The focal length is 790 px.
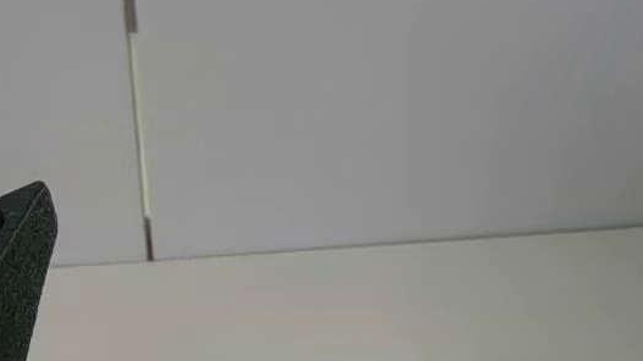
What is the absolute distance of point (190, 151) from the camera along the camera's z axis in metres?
0.413

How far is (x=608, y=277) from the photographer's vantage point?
1.589 ft

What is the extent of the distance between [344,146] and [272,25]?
0.086 metres

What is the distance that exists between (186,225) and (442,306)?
0.508ft

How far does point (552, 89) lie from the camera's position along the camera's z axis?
431 millimetres

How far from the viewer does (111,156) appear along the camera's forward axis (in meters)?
0.405

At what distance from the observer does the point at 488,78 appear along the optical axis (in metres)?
0.418

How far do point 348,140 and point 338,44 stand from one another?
0.061 m

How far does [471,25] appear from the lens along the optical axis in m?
0.394

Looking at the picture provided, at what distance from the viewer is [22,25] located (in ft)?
1.147

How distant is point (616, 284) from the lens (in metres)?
0.480

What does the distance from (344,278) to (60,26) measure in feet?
0.701

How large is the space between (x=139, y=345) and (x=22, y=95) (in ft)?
0.469

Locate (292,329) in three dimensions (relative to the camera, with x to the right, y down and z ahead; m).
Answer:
(-0.017, 0.083, 0.434)

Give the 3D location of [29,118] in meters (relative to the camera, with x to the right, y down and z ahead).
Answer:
(-0.142, -0.030, 0.382)

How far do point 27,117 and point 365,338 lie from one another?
0.693 ft

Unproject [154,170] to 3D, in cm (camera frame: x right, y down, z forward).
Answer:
(-8.9, -0.5, 41.6)

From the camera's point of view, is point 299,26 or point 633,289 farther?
point 633,289

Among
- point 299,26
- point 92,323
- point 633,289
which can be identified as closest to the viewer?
point 299,26

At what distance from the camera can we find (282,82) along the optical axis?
15.54 inches

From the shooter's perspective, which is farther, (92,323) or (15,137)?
(92,323)

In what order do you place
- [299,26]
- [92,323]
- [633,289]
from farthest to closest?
[633,289], [92,323], [299,26]

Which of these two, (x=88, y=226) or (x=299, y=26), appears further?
(x=88, y=226)
